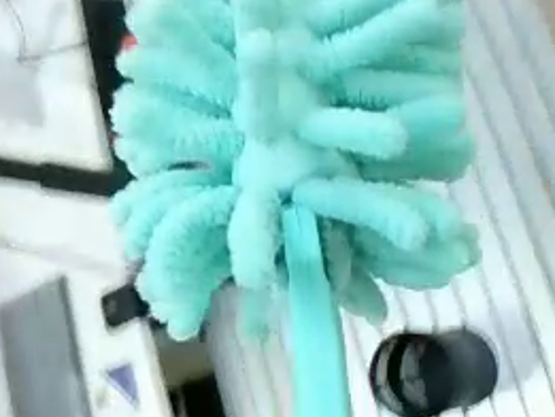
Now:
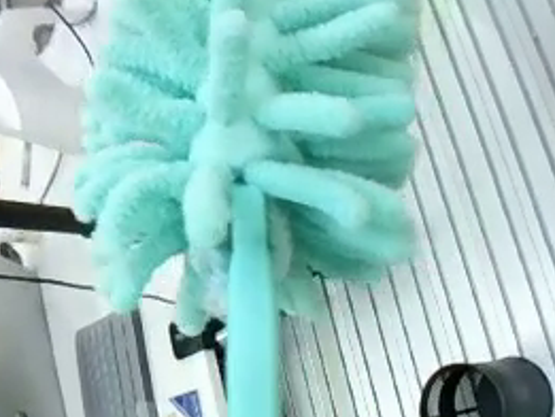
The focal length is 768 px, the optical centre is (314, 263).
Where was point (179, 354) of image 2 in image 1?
[111, 324]
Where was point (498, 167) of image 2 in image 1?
hidden
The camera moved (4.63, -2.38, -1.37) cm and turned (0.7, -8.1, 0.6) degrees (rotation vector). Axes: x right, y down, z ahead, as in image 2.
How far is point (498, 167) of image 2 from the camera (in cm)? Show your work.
Match in image 1: hidden, so can't triangulate
Depth by eye ≈ 72.1 cm
